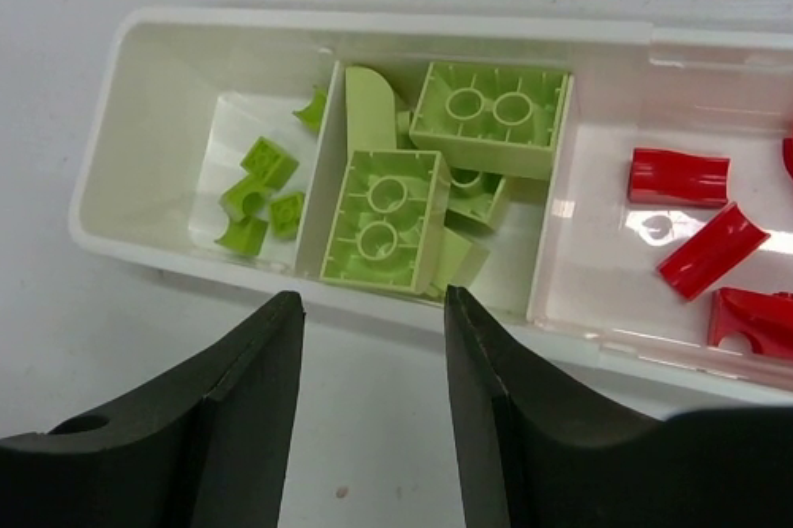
**Question:** How far is the white tray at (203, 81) from me, looking through this camera?
A. 11.3 inches B. 23.9 inches C. 5.3 inches
**Answer:** A

**Question:** Sideways adjustment for the white tray?
A. 3.2 inches to the left B. 3.2 inches to the right
**Answer:** A

